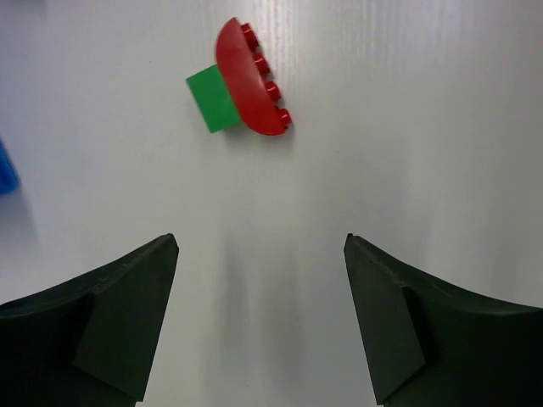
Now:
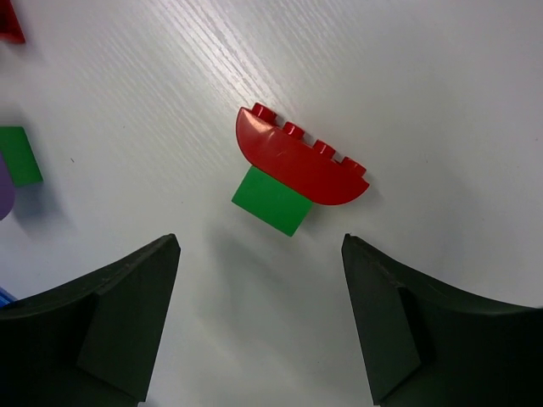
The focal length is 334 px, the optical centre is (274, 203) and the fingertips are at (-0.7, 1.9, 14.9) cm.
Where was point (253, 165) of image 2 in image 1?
[216, 65]
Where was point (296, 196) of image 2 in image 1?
[233, 107]
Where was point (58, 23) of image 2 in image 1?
out of view
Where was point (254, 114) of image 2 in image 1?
[241, 29]
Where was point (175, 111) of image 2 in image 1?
out of view
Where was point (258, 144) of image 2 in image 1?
[230, 54]
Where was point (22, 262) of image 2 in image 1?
out of view
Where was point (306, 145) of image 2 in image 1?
[263, 79]
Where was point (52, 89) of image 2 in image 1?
out of view
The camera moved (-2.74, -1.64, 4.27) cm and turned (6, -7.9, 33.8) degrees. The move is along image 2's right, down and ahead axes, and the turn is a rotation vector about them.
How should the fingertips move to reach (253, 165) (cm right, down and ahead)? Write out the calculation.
Match in image 1: (216, 65)
Lens distortion: small
Without the rotation = (216, 65) rotated by (-6, 7.9, -33.8) degrees = (208, 145)
Shift in x = 208 − 253 = -45 px
Pixels from centre = 208 − 274 = -66 px
Depth = (focal length × move right − pixels from centre × move ahead) ÷ shift = (334 × (-2.74) − (-66) × 4.27) ÷ (-45) = (-915.16 − (-281.82)) ÷ (-45) = -633.34 ÷ (-45) = 14.1 cm
Right of the camera = (x − centre x) × depth ÷ focal length = (253 − 274) × 14.1 ÷ 334 = -0.9 cm
Down from the camera = (y − centre y) × depth ÷ focal length = (165 − 203) × 14.1 ÷ 334 = -1.6 cm
Offset = (right, down, depth) − fingertips = (-0.9, -1.6, 14.1) − (-0.7, 1.9, 14.9) = (-0.2, -3.5, -0.8) cm
Between the fingers? no
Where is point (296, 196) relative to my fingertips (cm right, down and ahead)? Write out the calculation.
Match in image 1: (233, 107)
Lens distortion: small
Without the rotation = (233, 107) rotated by (-6, 7.9, -33.8) degrees = (242, 168)
Shift in x = 242 − 296 = -54 px
Pixels from centre = 242 − 274 = -32 px
Depth = (focal length × move right − pixels from centre × move ahead) ÷ shift = (334 × (-2.74) − (-32) × 4.27) ÷ (-54) = (-915.16 − (-136.64)) ÷ (-54) = -778.52 ÷ (-54) = 14.4 cm
Right of the camera = (x − centre x) × depth ÷ focal length = (296 − 274) × 14.4 ÷ 334 = 0.9 cm
Down from the camera = (y − centre y) × depth ÷ focal length = (196 − 203) × 14.4 ÷ 334 = -0.3 cm
Offset = (right, down, depth) − fingertips = (0.9, -0.3, 14.4) − (-0.7, 1.9, 14.9) = (1.6, -2.2, -0.5) cm
Between the fingers? maybe
